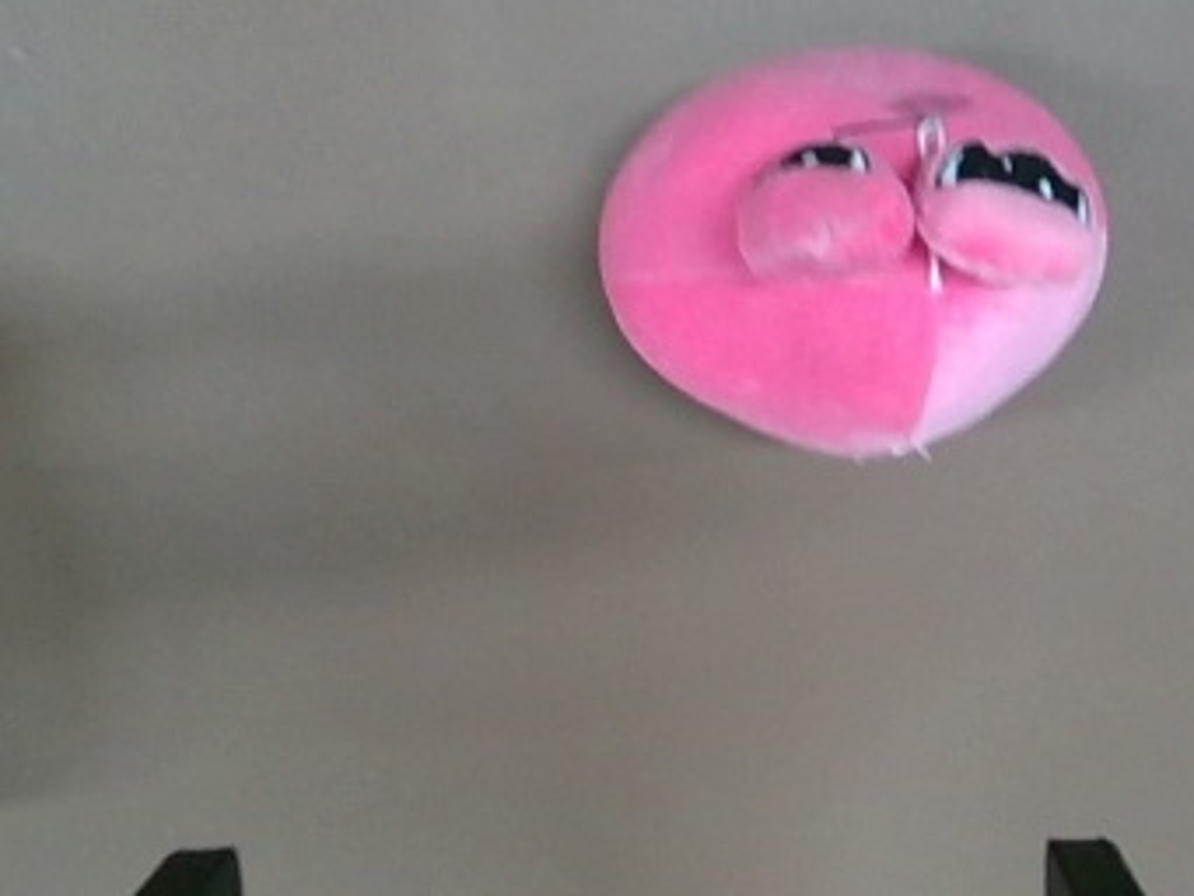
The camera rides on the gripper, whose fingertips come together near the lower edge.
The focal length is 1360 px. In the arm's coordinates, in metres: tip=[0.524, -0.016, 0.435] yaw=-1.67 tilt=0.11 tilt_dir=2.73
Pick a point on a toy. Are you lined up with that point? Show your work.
Toy: at (831, 278)
Where the gripper would land: (726, 345)
Gap right in the picture ≈ 0.034 m
Gap up in the picture ≈ 0.032 m
Picture right, in the arm's axes = (cos(yaw), sin(yaw)) = (cos(-1.67), sin(-1.67)) = (-0.099, -0.995)
Picture up, in the arm's axes = (-sin(yaw), cos(yaw)) = (0.995, -0.099)
Move = gap right × picture right + gap up × picture up = 0.034 × (-0.099, -0.995) + 0.032 × (0.995, -0.099) = (0.028, -0.037) m
Goal = tip + move = (0.524, -0.016) + (0.028, -0.037) = (0.552, -0.053) m
Length of the move = √(0.028² + (-0.037)²) = 0.046 m
Lined up (within 0.02 m)? 0.046 ≥ 0.02, so no
